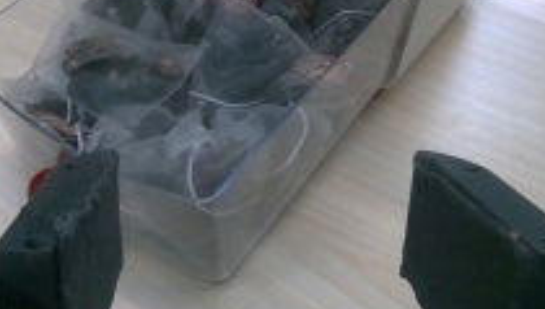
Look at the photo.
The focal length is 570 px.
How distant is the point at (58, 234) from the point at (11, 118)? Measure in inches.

5.2 inches

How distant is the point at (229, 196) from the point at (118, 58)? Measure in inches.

3.1 inches

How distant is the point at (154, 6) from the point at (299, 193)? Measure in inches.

4.0 inches

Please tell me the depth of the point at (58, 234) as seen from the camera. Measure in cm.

7.0 centimeters

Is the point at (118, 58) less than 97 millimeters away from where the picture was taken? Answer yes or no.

no

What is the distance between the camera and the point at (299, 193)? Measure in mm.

244 millimeters

